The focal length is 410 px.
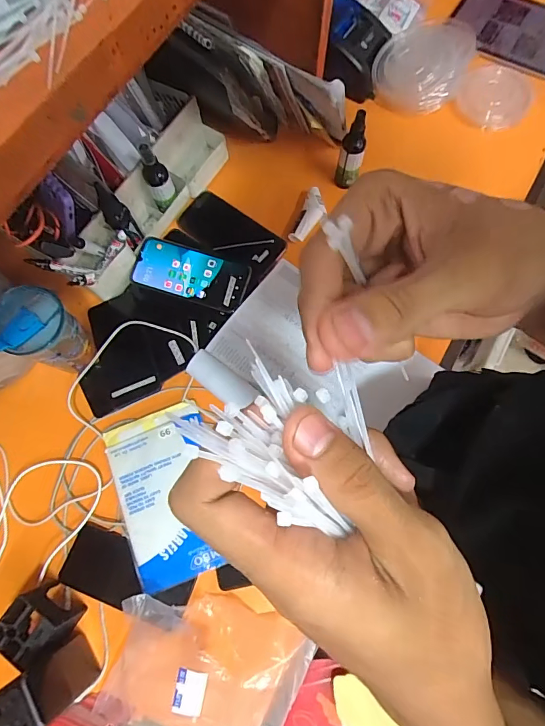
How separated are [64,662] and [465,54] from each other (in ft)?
3.585

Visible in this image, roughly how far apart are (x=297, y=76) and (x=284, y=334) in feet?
1.128

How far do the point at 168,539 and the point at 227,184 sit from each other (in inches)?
21.74

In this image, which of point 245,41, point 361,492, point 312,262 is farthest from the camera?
point 245,41

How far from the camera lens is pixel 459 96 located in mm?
698

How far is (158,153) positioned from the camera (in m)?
0.648

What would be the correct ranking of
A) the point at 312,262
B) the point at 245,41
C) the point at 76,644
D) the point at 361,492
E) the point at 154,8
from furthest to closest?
the point at 245,41 → the point at 76,644 → the point at 154,8 → the point at 312,262 → the point at 361,492

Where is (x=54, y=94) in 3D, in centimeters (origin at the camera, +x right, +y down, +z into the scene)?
(-13.1, -16.2, 25.0)

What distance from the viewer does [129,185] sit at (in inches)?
23.53

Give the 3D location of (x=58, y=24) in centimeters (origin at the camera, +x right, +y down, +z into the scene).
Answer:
(-13.3, -21.1, 25.8)

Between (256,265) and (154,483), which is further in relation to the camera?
(256,265)

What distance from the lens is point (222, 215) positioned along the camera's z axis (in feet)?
2.311

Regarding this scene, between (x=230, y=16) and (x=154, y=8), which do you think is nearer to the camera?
(x=154, y=8)

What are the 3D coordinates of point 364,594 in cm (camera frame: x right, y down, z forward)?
(2.8, 7.0, 12.4)

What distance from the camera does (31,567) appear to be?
540mm

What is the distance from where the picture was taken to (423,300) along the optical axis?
0.140 meters

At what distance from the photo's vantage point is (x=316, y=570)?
0.400 feet

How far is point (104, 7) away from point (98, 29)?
0.062 feet

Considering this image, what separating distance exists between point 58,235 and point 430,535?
0.582m

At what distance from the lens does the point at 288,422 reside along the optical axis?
0.438 ft

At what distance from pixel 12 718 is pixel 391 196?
1.779 ft

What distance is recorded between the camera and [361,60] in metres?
0.705

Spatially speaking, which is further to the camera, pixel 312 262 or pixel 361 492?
pixel 312 262
